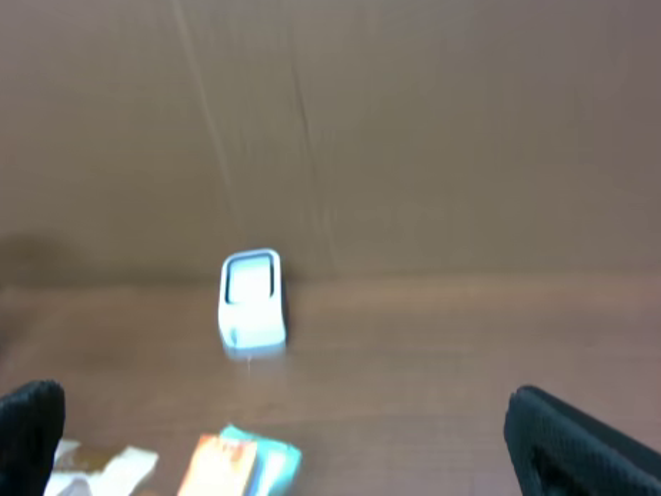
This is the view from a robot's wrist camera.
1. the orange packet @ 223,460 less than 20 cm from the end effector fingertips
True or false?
False
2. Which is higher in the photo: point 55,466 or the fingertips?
The fingertips
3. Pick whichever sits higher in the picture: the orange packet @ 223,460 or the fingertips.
The fingertips
